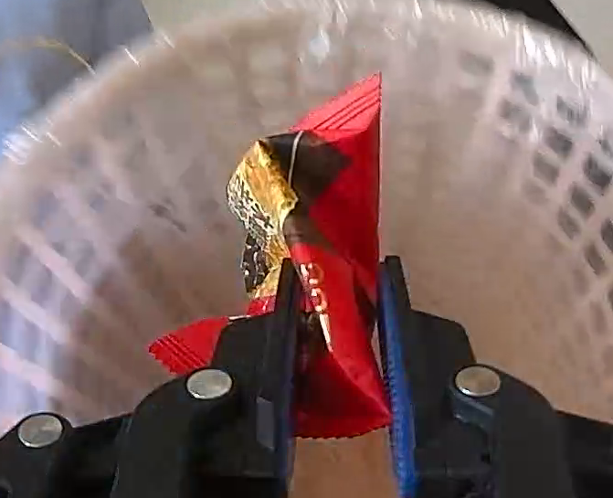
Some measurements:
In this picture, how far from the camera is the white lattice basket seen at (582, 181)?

23.0 centimeters.

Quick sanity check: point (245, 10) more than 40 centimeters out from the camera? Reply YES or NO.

NO.

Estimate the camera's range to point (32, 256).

20.0 centimeters.

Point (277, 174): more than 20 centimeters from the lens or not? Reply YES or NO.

NO.

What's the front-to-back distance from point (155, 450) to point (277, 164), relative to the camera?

4.8 centimeters.

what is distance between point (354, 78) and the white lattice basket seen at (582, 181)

11.7 centimeters.

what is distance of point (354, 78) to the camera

25.6 centimeters.

